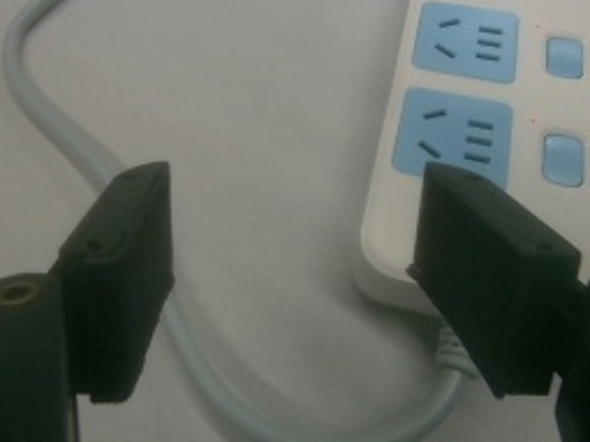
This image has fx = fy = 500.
<question>How much jaw opening does the small blue switch near (563,167) require in centimetres?</question>
<answer>1.2 centimetres</answer>
<question>What's the distance to the power strip near (498,112) from the camera position in centimetres?</question>
<answer>16.2 centimetres</answer>
<question>How much is the distance from the small blue switch near (563,167) to the power strip near (498,112) in centimetres?</question>
<answer>2.5 centimetres</answer>
